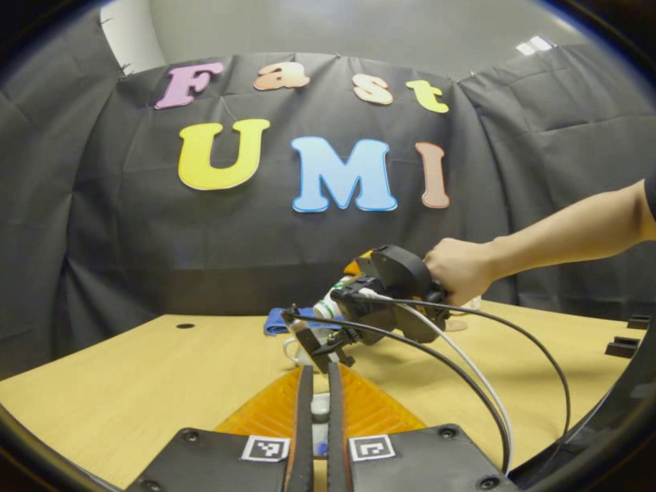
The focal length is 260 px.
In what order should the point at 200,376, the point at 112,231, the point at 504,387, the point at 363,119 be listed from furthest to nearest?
the point at 363,119 > the point at 112,231 > the point at 200,376 > the point at 504,387

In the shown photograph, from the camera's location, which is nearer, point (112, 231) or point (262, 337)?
point (262, 337)

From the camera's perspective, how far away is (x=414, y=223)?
94.6cm

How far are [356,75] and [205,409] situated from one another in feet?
4.816

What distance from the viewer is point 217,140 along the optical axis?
84.6cm

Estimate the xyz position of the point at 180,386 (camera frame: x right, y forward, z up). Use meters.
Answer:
(-0.234, 0.301, -0.255)

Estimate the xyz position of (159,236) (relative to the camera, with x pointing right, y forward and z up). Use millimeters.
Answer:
(-594, 762, 44)

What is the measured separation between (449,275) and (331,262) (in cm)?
59.1

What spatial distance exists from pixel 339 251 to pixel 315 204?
203 millimetres

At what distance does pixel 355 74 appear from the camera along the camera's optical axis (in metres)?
1.004

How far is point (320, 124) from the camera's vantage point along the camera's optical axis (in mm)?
926

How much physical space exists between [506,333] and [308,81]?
1.311m

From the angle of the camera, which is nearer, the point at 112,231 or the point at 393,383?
the point at 393,383

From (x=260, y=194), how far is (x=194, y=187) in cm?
24.8

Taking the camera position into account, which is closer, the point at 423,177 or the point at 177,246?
the point at 177,246

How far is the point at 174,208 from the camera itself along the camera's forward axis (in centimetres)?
78.3

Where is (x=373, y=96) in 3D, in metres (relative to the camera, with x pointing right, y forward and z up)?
(0.223, 0.996, 0.800)

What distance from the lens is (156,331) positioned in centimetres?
57.2

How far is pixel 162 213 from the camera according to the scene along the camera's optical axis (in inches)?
30.38

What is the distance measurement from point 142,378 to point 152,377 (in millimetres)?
20

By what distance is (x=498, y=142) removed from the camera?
37.20 inches

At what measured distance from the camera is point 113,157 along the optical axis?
736mm

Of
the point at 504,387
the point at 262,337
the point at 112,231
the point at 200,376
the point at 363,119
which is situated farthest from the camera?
the point at 363,119
